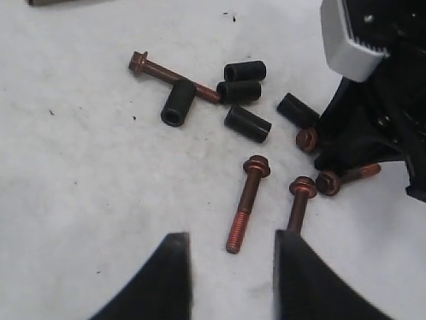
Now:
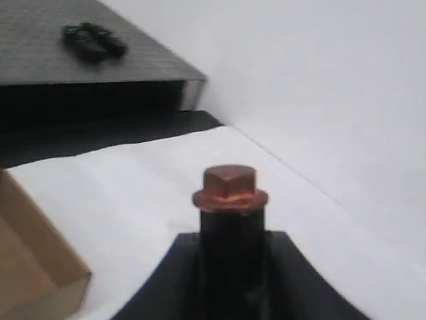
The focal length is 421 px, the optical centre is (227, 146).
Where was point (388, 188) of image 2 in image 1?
out of view
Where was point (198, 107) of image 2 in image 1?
out of view
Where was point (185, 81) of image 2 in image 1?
out of view
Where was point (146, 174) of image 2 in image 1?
out of view
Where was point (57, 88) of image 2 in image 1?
out of view
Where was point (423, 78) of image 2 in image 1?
out of view
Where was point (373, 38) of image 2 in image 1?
out of view
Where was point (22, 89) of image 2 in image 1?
out of view
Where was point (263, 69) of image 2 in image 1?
out of view
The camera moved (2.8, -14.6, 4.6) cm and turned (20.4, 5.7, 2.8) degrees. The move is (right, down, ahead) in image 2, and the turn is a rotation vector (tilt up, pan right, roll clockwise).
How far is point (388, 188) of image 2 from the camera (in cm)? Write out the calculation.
Match in image 1: out of view, so can't triangulate
Estimated depth ≈ 65.7 cm
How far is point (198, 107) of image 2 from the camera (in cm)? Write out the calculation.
Match in image 1: out of view, so can't triangulate
Estimated depth ≈ 85.5 cm
